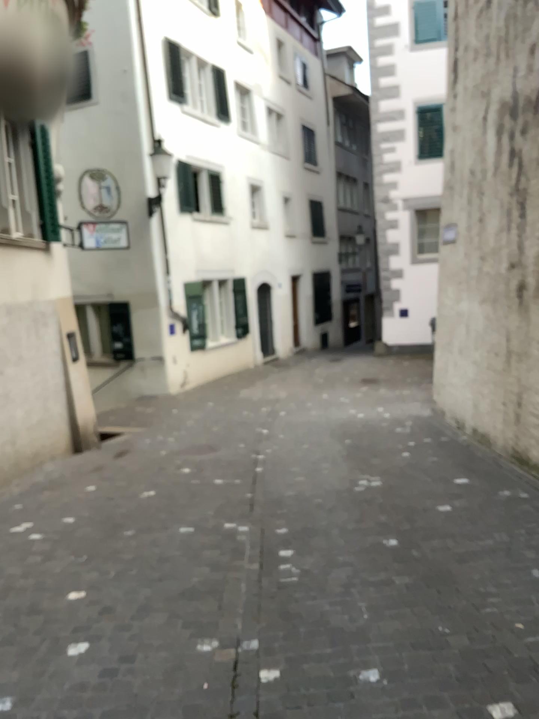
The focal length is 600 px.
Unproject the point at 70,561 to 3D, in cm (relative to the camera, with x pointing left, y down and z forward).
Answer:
(130, 137, 395)

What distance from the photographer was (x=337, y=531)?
428 cm

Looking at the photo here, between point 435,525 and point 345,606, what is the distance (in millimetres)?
1366

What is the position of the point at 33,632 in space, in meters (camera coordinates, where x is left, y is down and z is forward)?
(1.16, 1.39, 2.99)

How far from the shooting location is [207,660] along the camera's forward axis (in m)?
2.67

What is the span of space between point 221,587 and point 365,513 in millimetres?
1507

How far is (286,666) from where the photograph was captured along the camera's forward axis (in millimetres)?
2576

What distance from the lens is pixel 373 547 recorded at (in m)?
3.89

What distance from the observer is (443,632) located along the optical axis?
274cm

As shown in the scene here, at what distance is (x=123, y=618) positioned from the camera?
3111 millimetres

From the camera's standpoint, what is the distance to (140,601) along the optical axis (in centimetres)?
331

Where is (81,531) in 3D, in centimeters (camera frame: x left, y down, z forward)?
(142, 136, 459)

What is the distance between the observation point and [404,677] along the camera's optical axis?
2406 mm

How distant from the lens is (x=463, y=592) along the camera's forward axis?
3.13 m
